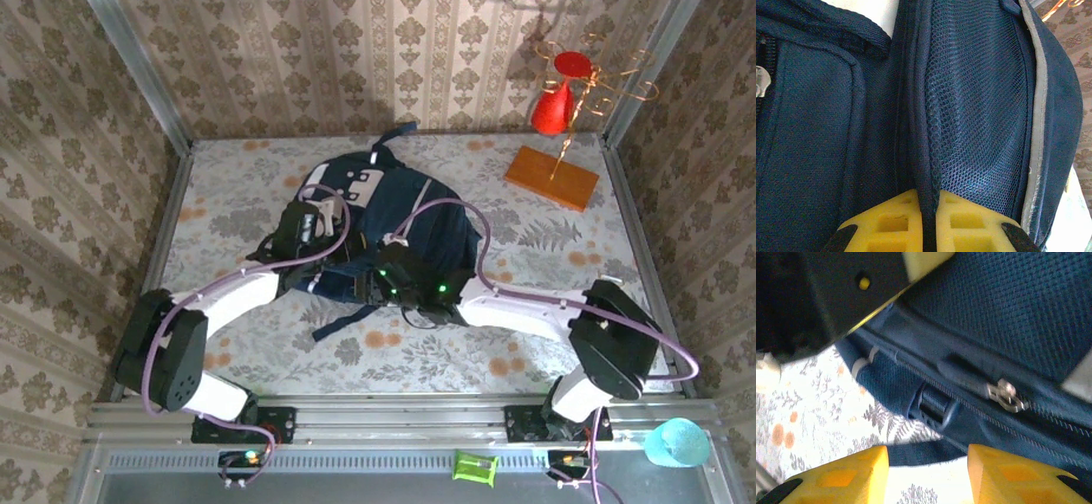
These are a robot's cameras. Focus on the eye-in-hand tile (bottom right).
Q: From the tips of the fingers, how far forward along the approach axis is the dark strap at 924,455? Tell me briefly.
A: About 8.9 cm along the axis.
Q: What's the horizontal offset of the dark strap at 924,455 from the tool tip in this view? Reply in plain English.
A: Roughly 0.2 cm to the left for the dark strap at 924,455.
